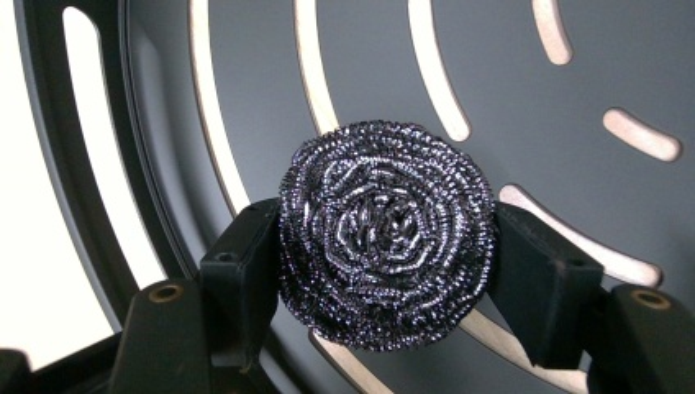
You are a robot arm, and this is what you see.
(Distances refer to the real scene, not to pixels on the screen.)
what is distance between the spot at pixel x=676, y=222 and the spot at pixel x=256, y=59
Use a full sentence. Going straight from the spot at pixel x=676, y=222 to the spot at pixel x=256, y=59 covers 15 centimeters.
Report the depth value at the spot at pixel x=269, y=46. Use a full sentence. Measured from the camera, the spot at pixel x=269, y=46 is 13 centimeters away.
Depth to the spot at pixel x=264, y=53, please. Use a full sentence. Relative to the camera, the spot at pixel x=264, y=53 sits at a depth of 13 centimeters.
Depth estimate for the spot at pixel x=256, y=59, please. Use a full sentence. The range from the camera to the spot at pixel x=256, y=59 is 13 centimeters.
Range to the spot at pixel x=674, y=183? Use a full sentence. The z-distance from the camera to the spot at pixel x=674, y=183 is 11 centimeters.
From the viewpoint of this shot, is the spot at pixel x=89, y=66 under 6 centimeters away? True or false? false
